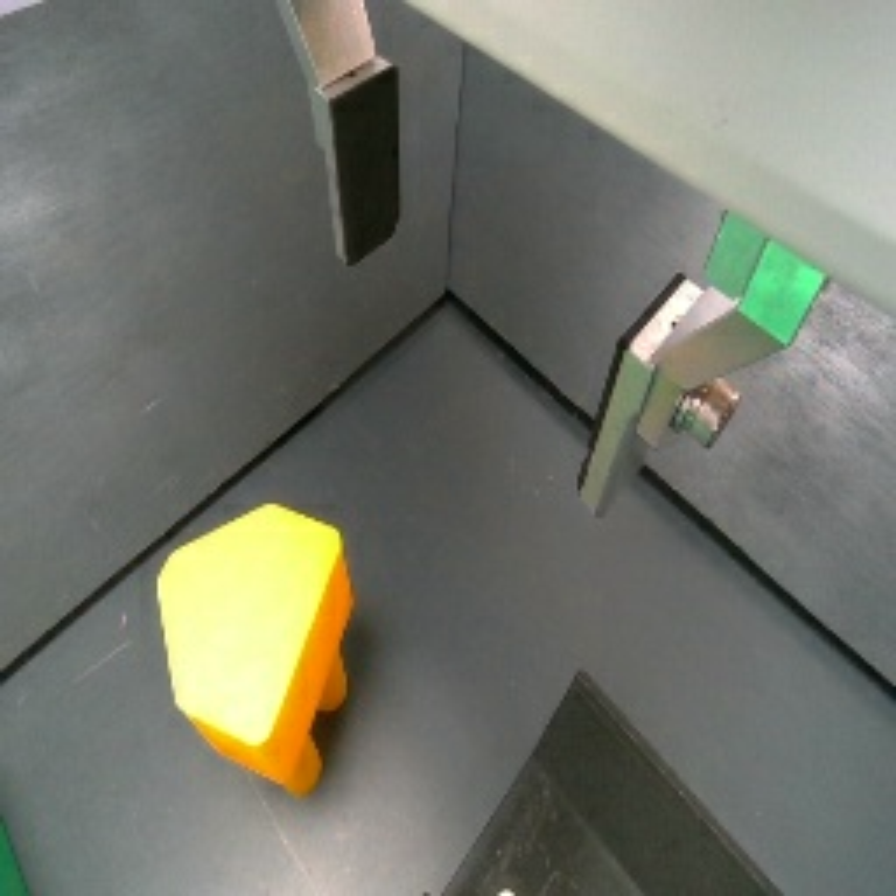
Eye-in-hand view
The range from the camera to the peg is 18.9 centimetres.
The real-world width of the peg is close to 6.5 centimetres.
